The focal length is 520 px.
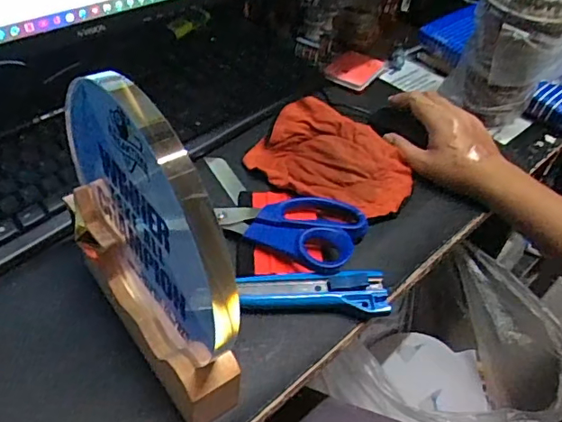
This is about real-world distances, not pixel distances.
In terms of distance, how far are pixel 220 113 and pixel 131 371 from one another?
29.5 cm

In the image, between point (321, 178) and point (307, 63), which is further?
point (307, 63)

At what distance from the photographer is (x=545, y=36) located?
1.786 ft

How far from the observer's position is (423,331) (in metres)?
0.807

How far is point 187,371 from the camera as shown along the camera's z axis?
315mm

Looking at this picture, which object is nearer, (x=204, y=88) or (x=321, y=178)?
(x=321, y=178)

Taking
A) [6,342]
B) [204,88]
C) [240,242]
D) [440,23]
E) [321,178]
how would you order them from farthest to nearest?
[440,23]
[204,88]
[321,178]
[240,242]
[6,342]

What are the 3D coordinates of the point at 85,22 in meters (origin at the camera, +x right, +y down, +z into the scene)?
(-0.190, -0.182, 0.501)

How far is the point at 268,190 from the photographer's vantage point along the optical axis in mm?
502

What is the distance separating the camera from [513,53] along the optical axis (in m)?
0.549

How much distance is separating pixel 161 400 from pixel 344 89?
0.450 metres

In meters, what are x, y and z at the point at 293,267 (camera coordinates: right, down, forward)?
(0.010, 0.046, 0.426)

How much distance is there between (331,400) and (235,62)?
1.327 feet

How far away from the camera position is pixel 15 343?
14.61 inches

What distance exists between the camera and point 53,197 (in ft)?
1.449

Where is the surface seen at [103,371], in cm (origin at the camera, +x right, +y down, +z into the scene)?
(-12.4, 11.2, 36.0)

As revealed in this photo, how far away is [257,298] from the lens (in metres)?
0.403

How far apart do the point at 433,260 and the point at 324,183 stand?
0.125 m

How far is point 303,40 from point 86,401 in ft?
1.624

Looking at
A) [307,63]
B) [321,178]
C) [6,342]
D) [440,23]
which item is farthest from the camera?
[440,23]

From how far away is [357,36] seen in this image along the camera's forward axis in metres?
0.714

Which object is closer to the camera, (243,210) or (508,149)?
(243,210)

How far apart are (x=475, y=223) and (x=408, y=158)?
0.307 ft
